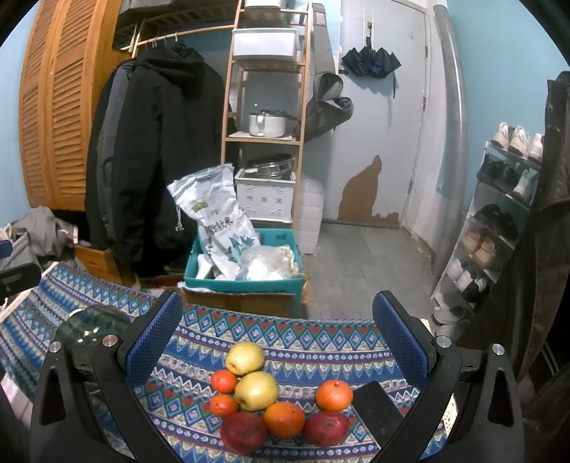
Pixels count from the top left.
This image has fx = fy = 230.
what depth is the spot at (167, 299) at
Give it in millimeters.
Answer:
91 millimeters
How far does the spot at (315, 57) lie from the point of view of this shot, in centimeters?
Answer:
68.1 centimeters
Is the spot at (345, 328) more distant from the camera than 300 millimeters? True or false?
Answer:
true
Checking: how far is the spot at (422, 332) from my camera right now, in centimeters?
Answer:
6.8 centimeters
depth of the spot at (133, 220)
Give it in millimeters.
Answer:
624 millimeters
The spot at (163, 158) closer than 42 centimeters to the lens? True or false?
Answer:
false
